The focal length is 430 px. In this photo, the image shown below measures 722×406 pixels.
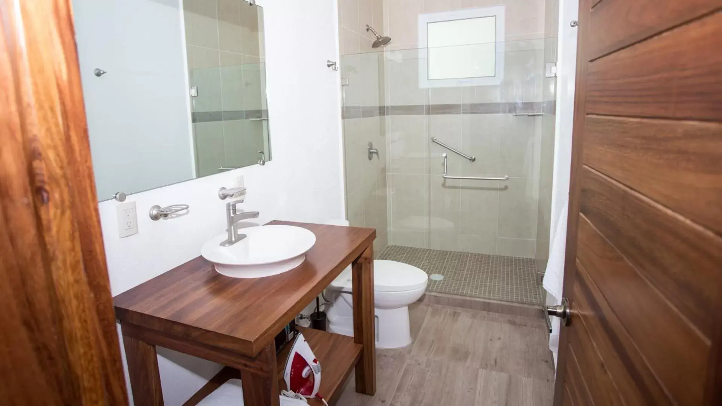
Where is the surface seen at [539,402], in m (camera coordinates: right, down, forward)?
(0.82, 0.92, 2.00)

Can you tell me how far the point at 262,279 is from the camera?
56.6 inches

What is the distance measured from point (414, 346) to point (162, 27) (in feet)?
6.67

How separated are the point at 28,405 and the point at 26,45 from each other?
1.52ft

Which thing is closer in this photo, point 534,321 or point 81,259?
point 81,259

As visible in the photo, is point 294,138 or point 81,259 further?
point 294,138

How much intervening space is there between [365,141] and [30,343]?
2948 mm

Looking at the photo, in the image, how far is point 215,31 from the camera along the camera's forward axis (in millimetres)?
1783

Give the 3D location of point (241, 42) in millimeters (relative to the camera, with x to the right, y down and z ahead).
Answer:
(-530, -713, 1930)

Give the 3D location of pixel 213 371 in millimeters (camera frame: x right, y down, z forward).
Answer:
(-600, 686, 1771)

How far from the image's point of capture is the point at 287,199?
7.57 feet

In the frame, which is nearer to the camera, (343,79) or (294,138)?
(294,138)

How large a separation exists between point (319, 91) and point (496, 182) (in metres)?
1.75

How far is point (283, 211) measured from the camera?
7.45 feet

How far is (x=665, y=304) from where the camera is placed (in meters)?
0.57

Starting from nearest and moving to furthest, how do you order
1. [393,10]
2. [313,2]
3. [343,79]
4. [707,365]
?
[707,365] → [313,2] → [343,79] → [393,10]

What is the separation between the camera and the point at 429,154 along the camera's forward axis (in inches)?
149

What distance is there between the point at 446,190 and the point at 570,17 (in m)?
1.73

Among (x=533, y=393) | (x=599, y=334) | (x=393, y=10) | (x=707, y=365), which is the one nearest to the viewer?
(x=707, y=365)

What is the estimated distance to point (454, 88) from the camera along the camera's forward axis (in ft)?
11.9

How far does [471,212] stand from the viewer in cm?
376

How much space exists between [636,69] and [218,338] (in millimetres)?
1065

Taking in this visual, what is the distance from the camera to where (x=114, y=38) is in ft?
4.40
